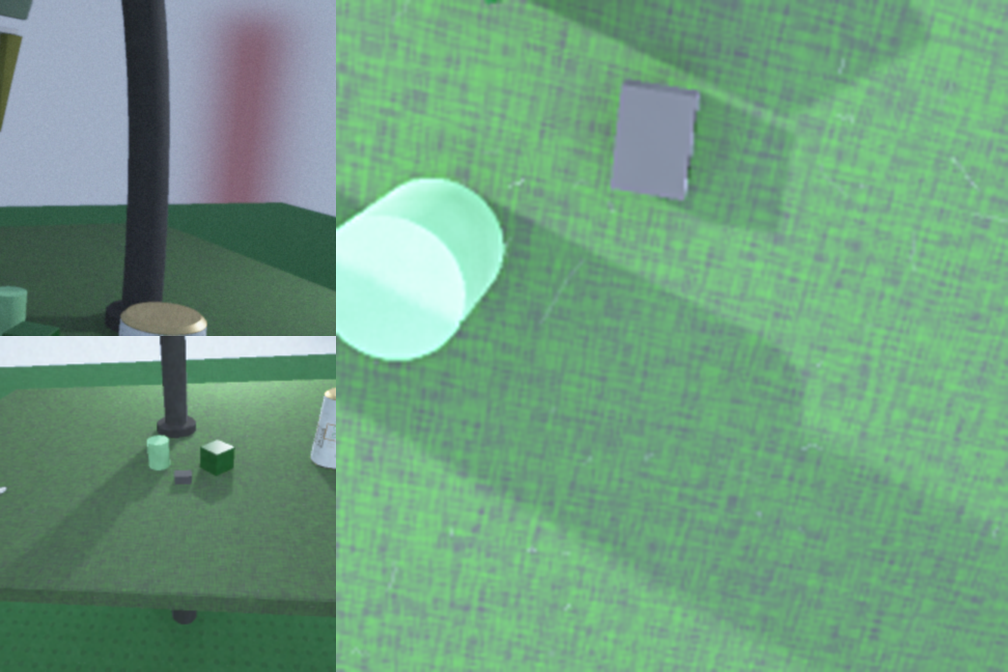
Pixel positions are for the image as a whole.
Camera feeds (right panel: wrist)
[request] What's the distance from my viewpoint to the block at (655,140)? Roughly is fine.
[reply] 0.33 metres
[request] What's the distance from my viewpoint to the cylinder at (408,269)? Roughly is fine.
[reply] 0.31 metres
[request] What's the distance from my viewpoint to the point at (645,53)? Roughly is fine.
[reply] 0.34 metres
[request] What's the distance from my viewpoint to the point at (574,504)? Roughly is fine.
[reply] 0.39 metres
